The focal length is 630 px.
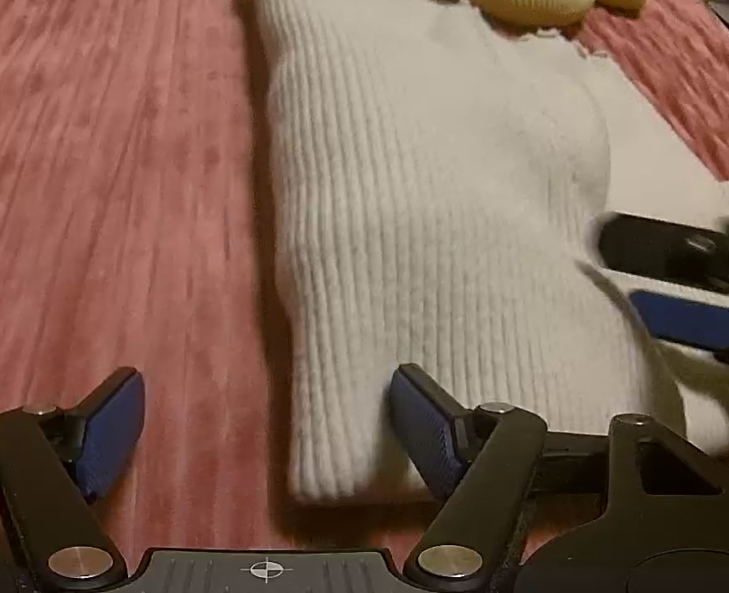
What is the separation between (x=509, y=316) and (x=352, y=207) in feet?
0.177

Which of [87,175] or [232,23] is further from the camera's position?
[232,23]

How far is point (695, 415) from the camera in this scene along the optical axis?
208 mm

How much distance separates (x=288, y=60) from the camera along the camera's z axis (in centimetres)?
21.7

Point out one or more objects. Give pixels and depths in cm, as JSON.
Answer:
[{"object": "white knit", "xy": [395, 195], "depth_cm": 18.1}]

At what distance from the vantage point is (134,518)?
0.152 metres

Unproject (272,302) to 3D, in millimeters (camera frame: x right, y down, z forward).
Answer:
(-31, 2, 209)

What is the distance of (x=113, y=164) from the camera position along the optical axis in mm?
224

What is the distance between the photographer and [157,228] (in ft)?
0.702

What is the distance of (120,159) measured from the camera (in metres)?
0.226

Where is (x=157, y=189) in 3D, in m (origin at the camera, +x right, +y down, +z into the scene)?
(-0.077, -0.040, 0.224)

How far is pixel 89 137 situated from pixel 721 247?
0.749 ft

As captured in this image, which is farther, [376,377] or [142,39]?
[142,39]

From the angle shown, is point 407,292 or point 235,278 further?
point 235,278

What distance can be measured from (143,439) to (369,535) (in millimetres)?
70

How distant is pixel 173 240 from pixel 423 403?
0.121 meters

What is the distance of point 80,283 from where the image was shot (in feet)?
0.625

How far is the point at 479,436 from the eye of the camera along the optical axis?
0.374 ft
